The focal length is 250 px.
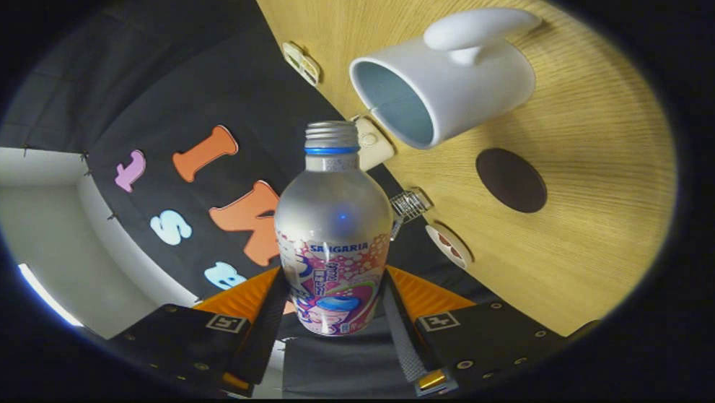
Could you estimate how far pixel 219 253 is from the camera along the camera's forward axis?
2.703 feet

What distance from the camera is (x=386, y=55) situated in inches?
3.57

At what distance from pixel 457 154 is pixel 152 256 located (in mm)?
1318

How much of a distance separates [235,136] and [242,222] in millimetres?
371

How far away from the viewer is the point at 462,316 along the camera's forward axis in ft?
0.255

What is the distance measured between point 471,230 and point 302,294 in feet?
1.235

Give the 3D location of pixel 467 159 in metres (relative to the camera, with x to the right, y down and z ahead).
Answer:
(0.128, -0.058, 0.258)

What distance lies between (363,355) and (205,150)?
4.040 feet

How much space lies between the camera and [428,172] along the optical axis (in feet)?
1.351

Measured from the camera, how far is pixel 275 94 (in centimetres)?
68.8

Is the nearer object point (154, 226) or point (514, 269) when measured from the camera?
point (514, 269)

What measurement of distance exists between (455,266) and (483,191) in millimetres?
807

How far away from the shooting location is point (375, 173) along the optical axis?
30.14 inches

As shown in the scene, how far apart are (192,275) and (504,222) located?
1.171 m

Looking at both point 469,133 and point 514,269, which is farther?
point 514,269

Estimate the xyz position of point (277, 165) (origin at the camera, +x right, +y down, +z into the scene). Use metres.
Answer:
(-0.251, -0.145, 0.747)

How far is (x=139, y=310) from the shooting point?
117.3 centimetres

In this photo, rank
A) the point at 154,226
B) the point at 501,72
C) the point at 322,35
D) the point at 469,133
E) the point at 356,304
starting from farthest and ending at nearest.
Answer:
the point at 154,226 > the point at 322,35 > the point at 469,133 > the point at 356,304 > the point at 501,72

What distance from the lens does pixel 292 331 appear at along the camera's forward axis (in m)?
0.988

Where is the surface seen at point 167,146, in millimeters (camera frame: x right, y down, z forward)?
(-711, -261, 704)

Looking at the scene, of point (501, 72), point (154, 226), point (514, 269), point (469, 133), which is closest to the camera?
point (501, 72)

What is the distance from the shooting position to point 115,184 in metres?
0.730

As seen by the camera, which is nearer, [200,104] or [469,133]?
[469,133]
